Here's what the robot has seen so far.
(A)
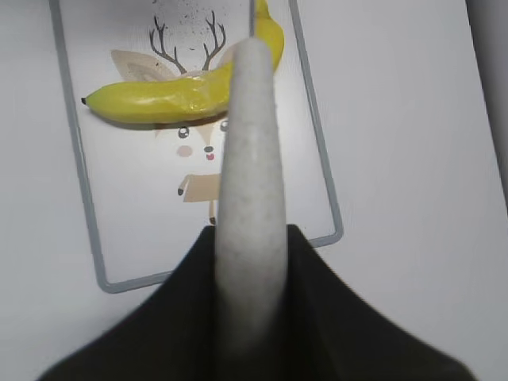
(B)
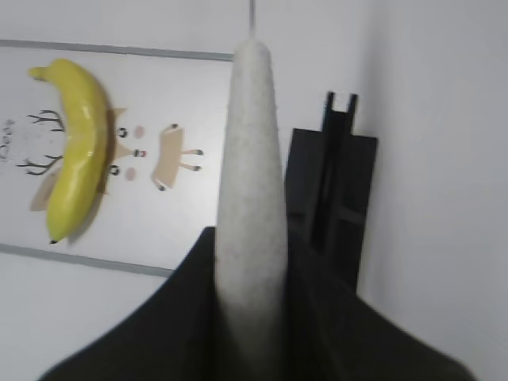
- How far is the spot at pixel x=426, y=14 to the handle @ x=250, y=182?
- 0.35 meters
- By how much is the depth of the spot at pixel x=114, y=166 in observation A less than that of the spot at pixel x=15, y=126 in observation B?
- 0.07 meters
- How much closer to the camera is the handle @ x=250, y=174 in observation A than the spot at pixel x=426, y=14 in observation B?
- 0.27 meters
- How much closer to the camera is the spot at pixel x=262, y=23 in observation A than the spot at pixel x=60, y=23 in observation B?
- 0.07 meters
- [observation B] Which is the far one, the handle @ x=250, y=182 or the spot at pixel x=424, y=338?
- the spot at pixel x=424, y=338
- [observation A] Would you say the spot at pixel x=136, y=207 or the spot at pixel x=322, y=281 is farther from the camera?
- the spot at pixel x=136, y=207
